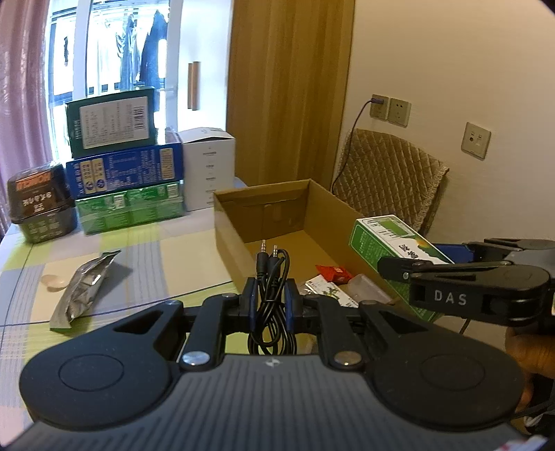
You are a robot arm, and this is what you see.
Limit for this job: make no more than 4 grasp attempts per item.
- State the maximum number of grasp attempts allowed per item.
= 4 attempts
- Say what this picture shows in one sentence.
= A black robot gripper works at a table with a checked cloth, where an open cardboard box, a coiled black cable and several stacked boxes sit near a window.
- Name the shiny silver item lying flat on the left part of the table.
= It is a silvery foil packet.
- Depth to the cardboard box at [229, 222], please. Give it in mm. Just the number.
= 386
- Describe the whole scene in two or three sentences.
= A table with a checked cloth holds an open cardboard box with a few items inside, a coiled black cable, a silvery packet and several stacked boxes. A black robot gripper reaches in from the bottom and right, near a green and white box. Behind the table are a bright window, a brown curtain, a woven chair back and a pale wall with sockets.
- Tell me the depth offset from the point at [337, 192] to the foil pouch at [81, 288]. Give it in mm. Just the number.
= -667
